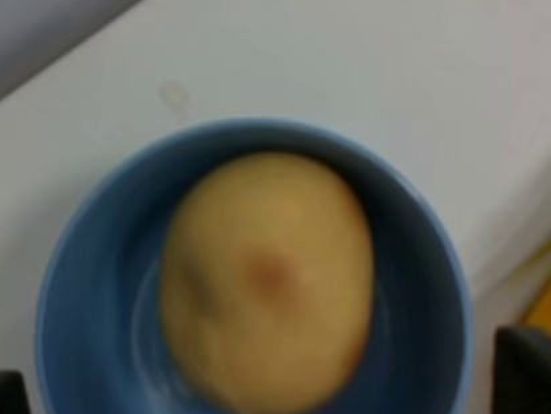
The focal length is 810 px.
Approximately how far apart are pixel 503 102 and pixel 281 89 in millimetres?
75

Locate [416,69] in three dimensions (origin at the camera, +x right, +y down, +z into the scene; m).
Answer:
(0.049, -0.048, 0.283)

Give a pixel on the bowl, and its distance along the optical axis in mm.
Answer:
[82,319], 228 mm

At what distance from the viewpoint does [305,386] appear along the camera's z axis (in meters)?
0.21

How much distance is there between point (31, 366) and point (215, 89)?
11.1 centimetres

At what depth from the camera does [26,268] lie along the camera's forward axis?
27.0cm

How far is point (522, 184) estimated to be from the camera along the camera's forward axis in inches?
10.74

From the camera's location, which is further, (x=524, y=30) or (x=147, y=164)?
(x=524, y=30)

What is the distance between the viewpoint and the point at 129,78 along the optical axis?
0.29 meters

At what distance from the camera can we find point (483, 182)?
0.27m

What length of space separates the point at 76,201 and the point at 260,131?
0.09 meters

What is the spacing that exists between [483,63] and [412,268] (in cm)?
8.6

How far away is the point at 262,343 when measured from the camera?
19.9cm

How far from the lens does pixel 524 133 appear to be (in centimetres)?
27.7

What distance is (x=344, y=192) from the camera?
22.1 cm

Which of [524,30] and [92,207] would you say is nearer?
[92,207]

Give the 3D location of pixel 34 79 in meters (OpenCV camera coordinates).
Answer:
(-0.086, -0.045, 0.286)

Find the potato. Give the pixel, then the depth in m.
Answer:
(268, 279), 0.198 m
